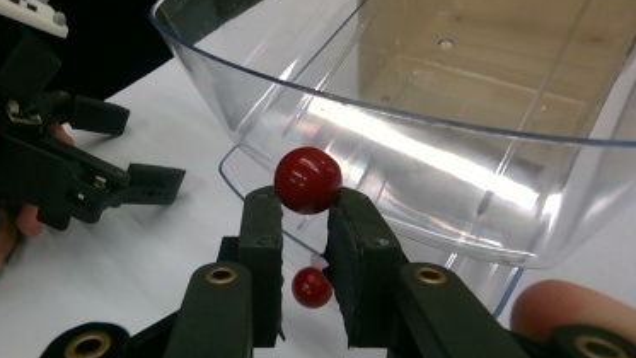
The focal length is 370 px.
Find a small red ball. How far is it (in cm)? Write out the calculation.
Pixel: (311, 283)
Endpoints: (297, 274), (326, 302)
Size in the image = √((326 − 297)² + (302 − 274)²) = 40 px
Physical size ≈ 1.6 cm
Distance = focal length × physical size / size in the image = 370 × 1.6 / 40 = 14.8 cm
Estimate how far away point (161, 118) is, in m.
0.305
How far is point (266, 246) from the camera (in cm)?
7.6
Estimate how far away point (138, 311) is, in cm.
19.7
